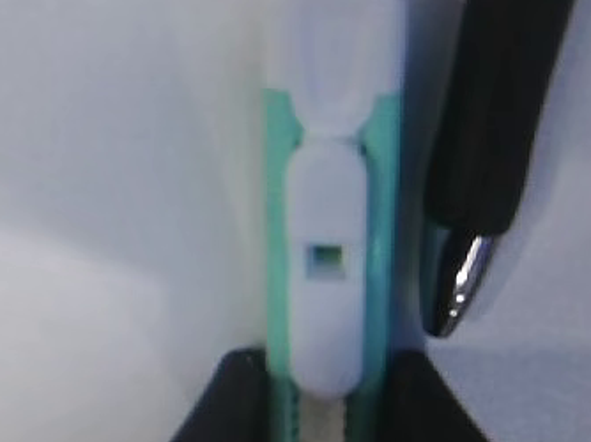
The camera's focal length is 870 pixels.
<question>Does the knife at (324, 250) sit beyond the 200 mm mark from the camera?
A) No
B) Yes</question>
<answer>A)</answer>
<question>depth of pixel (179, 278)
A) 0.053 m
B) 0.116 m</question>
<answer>B)</answer>
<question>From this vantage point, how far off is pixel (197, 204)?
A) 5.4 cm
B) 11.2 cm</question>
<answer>B)</answer>
